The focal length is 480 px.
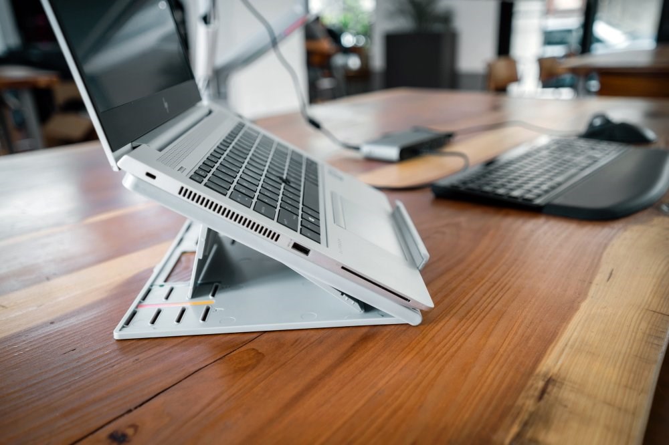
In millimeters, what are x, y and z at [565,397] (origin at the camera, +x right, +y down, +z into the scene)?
(138, 104, 289)

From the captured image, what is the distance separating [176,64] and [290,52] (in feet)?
10.8

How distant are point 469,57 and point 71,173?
5862 mm

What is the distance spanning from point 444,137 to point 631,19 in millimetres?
5597

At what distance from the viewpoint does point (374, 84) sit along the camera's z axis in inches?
268

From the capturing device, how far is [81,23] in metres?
0.38

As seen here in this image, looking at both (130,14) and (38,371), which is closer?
(38,371)

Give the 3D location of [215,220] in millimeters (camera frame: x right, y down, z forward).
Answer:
(-83, -2, 338)

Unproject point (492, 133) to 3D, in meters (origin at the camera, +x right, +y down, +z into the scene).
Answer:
(0.37, -0.21, 1.13)

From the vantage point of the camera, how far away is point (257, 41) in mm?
1220

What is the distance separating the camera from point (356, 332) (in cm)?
37

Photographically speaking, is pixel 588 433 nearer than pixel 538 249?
Yes

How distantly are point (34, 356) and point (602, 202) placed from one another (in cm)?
61

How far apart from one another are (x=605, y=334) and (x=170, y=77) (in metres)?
0.51

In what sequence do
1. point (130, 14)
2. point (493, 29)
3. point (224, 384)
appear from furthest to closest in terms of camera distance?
point (493, 29), point (130, 14), point (224, 384)

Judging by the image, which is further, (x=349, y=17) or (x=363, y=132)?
(x=349, y=17)

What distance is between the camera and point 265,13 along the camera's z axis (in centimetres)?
349

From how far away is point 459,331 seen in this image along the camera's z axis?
1.19 feet

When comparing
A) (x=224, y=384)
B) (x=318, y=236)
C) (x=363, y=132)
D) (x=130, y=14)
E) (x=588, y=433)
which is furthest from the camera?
(x=363, y=132)

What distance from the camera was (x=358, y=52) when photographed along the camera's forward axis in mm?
6543

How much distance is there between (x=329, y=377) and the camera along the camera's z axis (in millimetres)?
315

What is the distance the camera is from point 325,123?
4.23ft

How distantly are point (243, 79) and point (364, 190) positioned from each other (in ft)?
10.2
